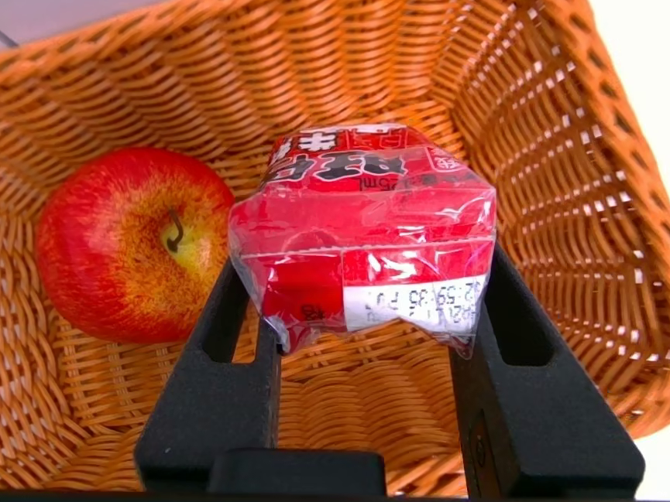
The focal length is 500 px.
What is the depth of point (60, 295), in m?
0.180
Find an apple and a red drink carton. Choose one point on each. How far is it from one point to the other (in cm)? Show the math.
Apple: at (136, 246), depth: about 17.8 cm
Red drink carton: at (355, 217), depth: about 8.1 cm
Offset in the image plane: about 7.0 cm
Depth offset = 17.8 - 8.1 = 9.7 cm
Total distance = sqrt(offset in the image plane^2 + depth offset^2) = sqrt(7.0^2 + 9.7^2) = 12.0 cm
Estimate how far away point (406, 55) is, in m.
0.234
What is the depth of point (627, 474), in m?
0.059
